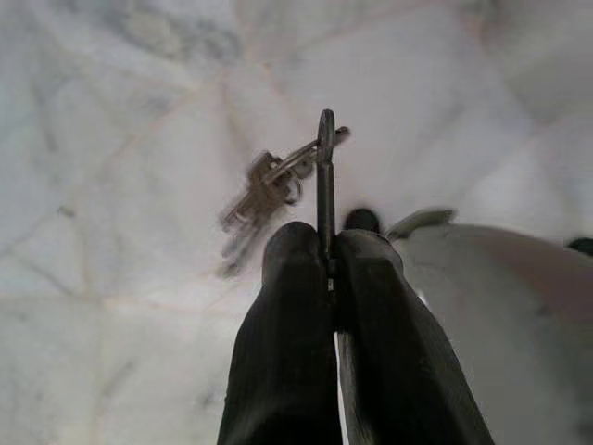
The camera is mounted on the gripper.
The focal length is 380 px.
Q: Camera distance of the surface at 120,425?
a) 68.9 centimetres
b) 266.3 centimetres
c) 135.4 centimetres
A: a
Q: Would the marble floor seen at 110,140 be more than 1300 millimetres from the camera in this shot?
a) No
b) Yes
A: a
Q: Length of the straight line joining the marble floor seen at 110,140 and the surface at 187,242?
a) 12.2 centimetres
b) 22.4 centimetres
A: b
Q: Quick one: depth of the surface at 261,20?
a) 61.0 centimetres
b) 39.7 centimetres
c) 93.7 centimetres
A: a
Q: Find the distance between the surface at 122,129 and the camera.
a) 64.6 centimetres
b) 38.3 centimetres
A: a
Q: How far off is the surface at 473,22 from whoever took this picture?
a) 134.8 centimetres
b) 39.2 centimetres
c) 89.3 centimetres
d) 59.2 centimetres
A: d
